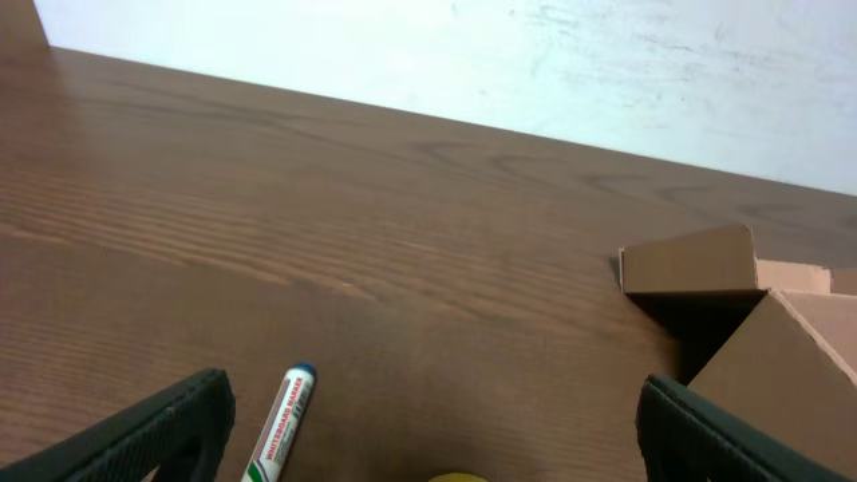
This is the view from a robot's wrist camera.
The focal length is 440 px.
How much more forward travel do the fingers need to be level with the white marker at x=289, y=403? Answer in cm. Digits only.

9.4

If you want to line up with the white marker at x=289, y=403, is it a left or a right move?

left

